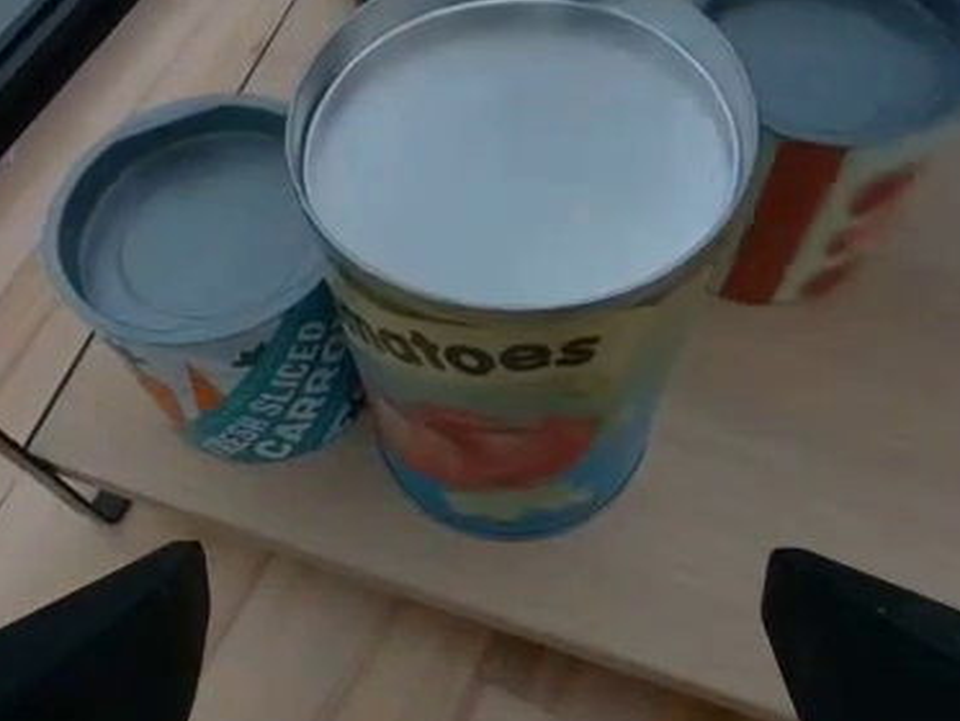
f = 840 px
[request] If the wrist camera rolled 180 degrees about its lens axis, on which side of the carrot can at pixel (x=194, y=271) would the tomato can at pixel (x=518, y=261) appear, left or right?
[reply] left
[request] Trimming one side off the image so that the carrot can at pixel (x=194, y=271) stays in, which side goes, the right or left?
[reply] right
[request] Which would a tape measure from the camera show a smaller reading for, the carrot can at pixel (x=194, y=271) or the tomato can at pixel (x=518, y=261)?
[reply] the tomato can
